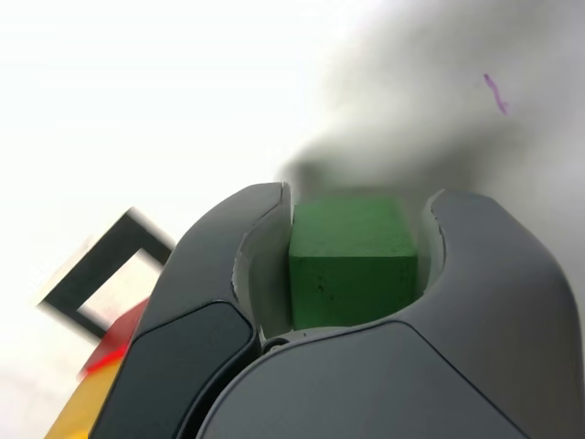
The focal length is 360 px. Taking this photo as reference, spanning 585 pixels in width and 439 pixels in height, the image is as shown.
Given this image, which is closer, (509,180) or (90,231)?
(509,180)

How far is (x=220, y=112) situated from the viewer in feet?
0.52

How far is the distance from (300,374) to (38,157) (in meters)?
0.18

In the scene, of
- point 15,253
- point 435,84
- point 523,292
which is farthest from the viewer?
point 15,253

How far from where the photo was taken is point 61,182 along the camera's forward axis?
0.590 ft

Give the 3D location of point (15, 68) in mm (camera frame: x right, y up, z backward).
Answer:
(-120, 67, -156)

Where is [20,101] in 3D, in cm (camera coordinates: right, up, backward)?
(-12.4, 5.4, -16.2)

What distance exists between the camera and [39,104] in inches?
6.39

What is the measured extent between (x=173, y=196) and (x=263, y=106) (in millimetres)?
64

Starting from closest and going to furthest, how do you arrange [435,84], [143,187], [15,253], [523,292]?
[523,292] → [435,84] → [143,187] → [15,253]

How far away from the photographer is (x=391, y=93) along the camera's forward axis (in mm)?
151

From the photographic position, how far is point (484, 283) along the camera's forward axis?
0.216 feet

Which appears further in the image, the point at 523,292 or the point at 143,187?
the point at 143,187

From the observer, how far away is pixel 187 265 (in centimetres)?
8.3

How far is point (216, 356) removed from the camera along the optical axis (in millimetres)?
64

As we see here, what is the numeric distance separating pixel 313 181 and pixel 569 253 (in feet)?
0.45

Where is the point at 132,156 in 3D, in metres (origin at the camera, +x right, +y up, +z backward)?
(-0.075, 0.030, -0.171)

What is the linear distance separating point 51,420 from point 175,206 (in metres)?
0.22

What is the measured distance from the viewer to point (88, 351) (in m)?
0.23

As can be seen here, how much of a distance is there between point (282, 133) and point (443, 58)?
0.07 m

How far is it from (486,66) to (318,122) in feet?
0.23

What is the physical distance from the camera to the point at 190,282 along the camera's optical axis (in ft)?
0.26
